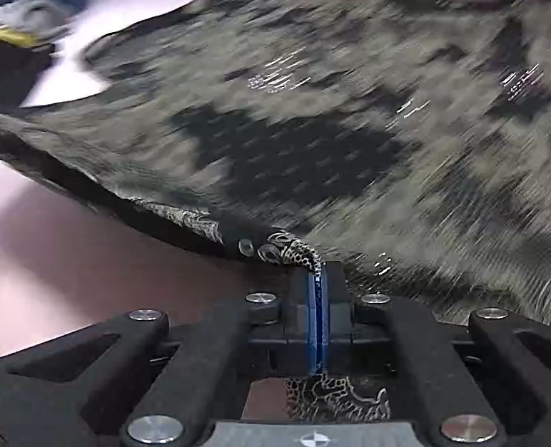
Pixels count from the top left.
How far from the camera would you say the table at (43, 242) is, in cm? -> 36.8 cm.
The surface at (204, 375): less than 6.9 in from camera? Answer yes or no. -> Yes.
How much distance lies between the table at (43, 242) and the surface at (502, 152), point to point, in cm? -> 33.2 cm.
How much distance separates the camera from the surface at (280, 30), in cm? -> 53.5 cm.
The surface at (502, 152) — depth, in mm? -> 334 mm.
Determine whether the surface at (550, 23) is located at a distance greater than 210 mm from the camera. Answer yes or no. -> Yes.
